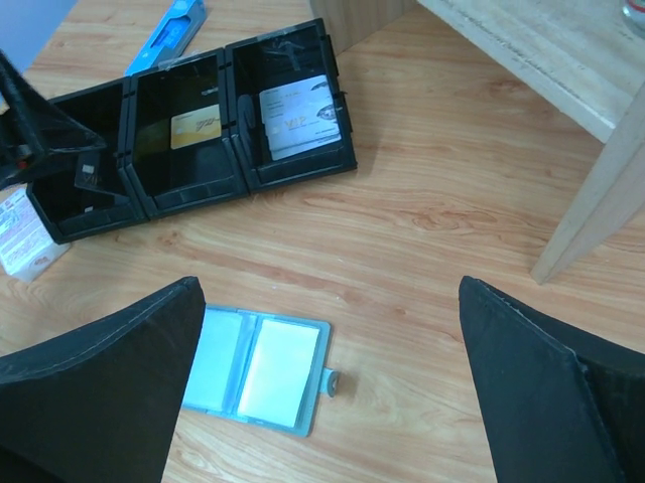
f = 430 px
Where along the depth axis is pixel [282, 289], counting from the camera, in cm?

45.0 cm

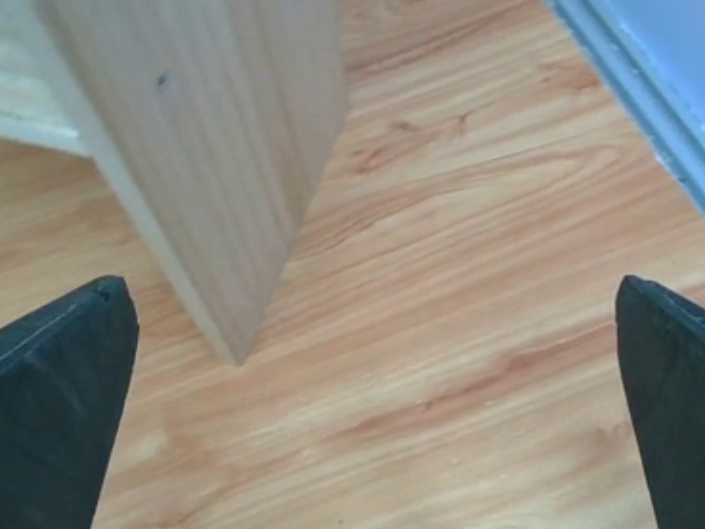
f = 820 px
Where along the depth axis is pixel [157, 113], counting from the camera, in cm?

31.6 cm

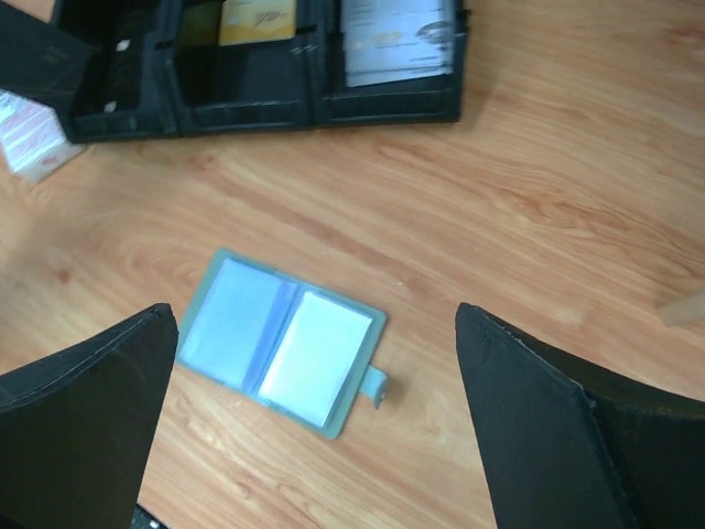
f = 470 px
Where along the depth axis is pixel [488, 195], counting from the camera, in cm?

39.6 cm

